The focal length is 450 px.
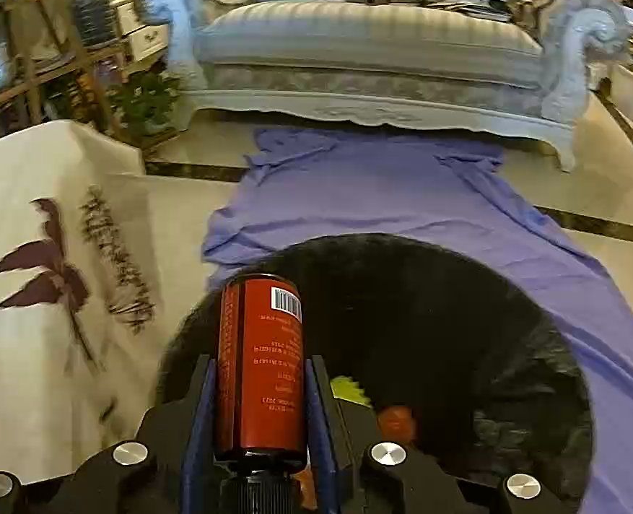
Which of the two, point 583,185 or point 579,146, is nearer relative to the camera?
point 583,185

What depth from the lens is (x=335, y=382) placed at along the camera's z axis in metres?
0.381

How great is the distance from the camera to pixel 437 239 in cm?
120.3

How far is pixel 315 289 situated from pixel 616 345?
93.4 cm

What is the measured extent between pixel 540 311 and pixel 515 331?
23 millimetres

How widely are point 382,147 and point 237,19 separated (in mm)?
727

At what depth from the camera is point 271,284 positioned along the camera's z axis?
0.404 ft

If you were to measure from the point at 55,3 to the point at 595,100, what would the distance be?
9.030 ft

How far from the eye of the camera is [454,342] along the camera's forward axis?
33.5 cm

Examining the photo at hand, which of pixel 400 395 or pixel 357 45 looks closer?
pixel 400 395

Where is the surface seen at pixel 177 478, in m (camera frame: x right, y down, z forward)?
(-0.024, 0.041, 0.071)

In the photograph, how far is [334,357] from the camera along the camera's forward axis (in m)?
0.389

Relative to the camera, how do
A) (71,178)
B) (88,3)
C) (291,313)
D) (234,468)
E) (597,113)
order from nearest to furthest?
(234,468)
(291,313)
(71,178)
(88,3)
(597,113)

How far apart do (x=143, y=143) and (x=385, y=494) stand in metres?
1.718

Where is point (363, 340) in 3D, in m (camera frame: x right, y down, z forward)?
(0.041, 0.071, 0.380)

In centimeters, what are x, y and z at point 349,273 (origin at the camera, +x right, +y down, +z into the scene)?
(2.6, 1.3, 34.8)

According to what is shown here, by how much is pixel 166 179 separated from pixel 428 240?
93.3cm

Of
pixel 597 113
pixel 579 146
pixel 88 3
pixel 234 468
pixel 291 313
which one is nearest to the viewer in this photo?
pixel 234 468

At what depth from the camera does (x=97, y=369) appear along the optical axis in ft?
0.863

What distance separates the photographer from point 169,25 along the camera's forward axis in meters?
1.553

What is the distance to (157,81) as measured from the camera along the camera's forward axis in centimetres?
151.7

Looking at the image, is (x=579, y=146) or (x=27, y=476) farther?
(x=579, y=146)

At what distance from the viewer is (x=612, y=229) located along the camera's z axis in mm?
1258
